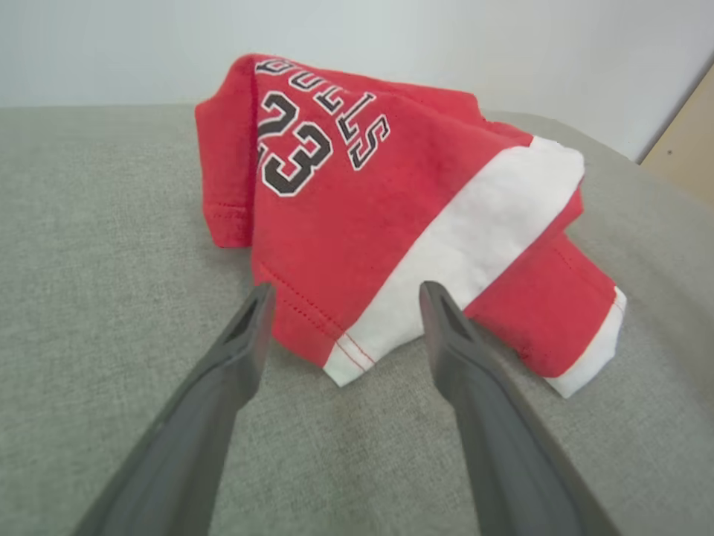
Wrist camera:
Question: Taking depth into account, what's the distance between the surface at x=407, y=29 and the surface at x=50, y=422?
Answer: Straight line: 633 mm.

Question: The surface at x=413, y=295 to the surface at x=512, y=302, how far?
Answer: About 47 mm, straight-line.

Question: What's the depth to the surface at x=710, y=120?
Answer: It's roughly 898 mm from the lens.

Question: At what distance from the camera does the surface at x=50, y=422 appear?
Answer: Depth: 106 mm.

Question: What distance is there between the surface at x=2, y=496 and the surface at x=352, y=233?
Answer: The distance is about 134 mm.

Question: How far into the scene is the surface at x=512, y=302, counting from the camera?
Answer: Roughly 162 mm from the viewpoint.

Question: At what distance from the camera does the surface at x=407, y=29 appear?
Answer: Approximately 548 mm.

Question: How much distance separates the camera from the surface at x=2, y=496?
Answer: Roughly 91 mm.

